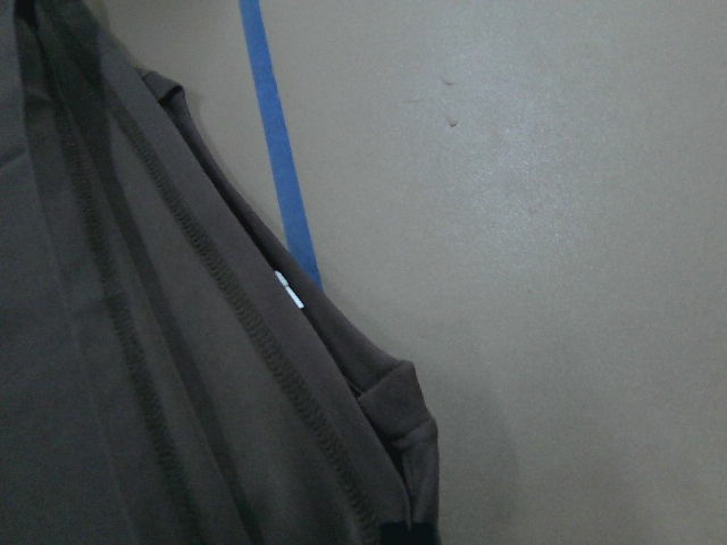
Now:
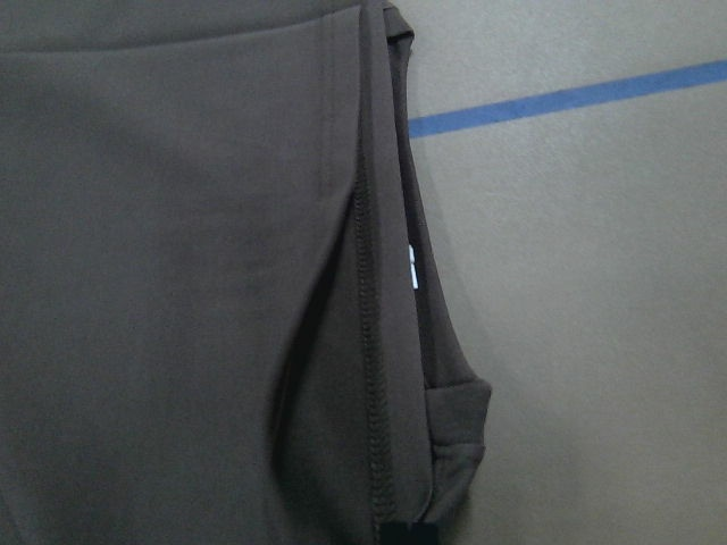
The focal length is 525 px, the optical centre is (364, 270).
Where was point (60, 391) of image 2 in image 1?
out of view
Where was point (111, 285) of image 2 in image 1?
out of view
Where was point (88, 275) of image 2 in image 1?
out of view
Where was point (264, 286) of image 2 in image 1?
out of view
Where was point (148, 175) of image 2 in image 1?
out of view
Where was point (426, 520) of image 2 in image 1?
moved
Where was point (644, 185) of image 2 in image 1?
out of view
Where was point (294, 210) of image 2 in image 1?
out of view
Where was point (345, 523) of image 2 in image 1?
out of view
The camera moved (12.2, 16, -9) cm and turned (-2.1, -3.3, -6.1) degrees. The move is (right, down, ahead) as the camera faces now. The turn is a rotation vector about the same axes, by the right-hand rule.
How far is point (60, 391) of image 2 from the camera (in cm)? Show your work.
In image 1: out of view, so can't triangulate
Estimated depth: about 22.7 cm
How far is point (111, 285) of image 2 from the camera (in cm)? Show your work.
In image 1: out of view, so can't triangulate
Estimated depth: about 24.0 cm
